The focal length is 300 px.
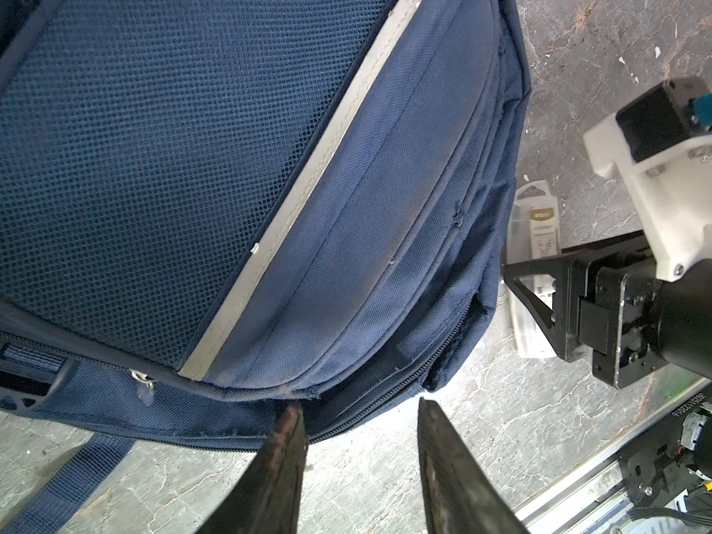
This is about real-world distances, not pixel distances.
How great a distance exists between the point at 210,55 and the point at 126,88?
0.108ft

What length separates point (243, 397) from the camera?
0.141m

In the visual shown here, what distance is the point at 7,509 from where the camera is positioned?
197 millimetres

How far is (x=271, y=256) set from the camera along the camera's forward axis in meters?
0.134

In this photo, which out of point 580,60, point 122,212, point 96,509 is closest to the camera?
point 122,212

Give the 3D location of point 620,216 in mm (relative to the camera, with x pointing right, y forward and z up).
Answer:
(258, 283, 46)

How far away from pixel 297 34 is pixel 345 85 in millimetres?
27

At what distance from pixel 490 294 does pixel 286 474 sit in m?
0.150

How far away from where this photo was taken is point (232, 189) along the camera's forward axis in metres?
0.128

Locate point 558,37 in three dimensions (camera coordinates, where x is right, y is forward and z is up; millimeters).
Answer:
(183, 258, 194)

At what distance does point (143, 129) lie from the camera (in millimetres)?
116

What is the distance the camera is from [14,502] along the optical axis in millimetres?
198

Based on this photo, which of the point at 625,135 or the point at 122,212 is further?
the point at 625,135

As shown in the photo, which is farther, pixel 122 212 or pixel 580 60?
pixel 580 60

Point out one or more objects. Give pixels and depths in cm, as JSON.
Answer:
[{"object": "zip", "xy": [376, 393], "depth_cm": 16.6}]

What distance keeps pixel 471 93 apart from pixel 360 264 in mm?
96

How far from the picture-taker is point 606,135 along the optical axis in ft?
0.502

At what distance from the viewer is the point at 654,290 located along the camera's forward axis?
0.152 metres
